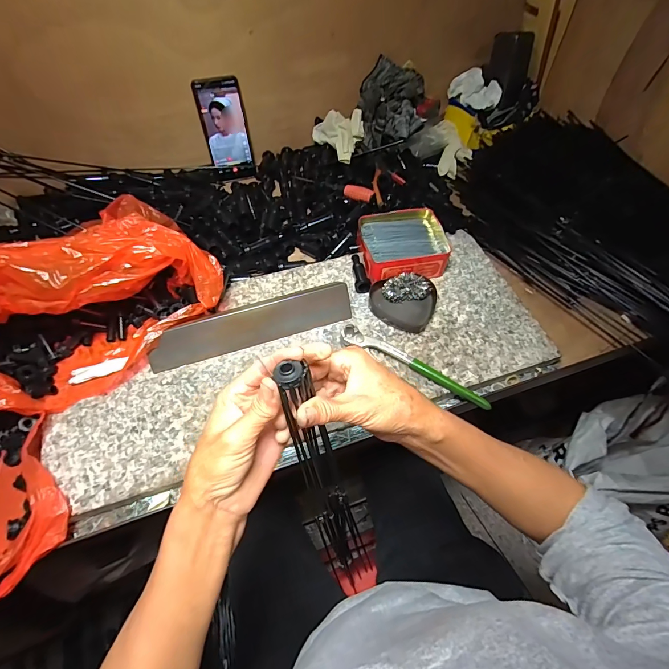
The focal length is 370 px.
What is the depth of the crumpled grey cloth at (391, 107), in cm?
68.7
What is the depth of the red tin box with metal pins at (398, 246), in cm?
56.0
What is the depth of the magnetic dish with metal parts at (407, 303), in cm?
52.6
